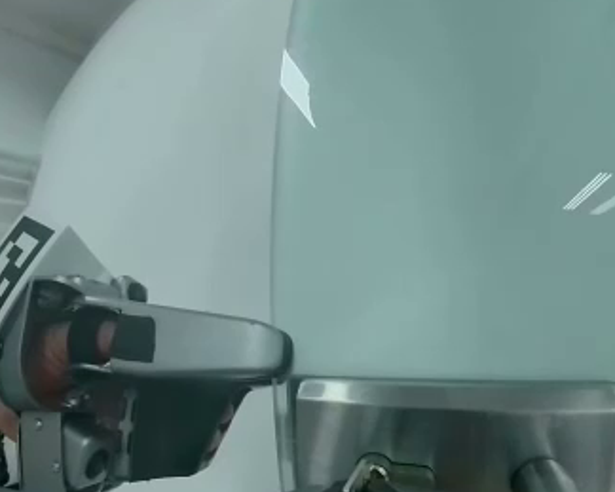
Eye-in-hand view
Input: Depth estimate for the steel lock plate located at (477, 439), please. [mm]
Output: 84 millimetres
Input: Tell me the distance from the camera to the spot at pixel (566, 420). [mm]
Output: 70 millimetres
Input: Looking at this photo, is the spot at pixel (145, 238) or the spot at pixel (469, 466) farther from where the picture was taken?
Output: the spot at pixel (145, 238)
